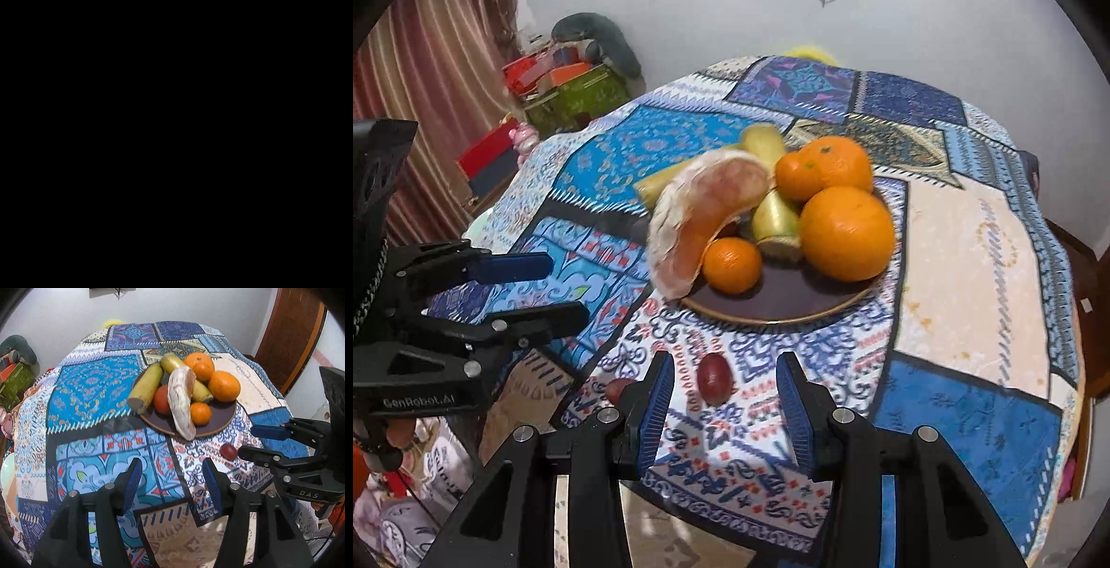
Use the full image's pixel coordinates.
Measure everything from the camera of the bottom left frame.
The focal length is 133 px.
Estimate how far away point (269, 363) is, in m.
1.470
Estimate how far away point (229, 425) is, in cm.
21.6
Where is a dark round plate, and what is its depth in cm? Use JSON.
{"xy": [224, 419], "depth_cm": 21.1}
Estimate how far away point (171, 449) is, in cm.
18.5
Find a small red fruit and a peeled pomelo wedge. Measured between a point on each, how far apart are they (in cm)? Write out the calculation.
Small red fruit: pixel (229, 452), depth ≈ 17.5 cm
Peeled pomelo wedge: pixel (181, 399), depth ≈ 15.4 cm
Difference across the image ≈ 9.7 cm
Depth difference = 17.5 - 15.4 = 2.1 cm
Total distance = √(difference across the image² + depth difference²) = √(9.7² + 2.1²) = 9.9 cm
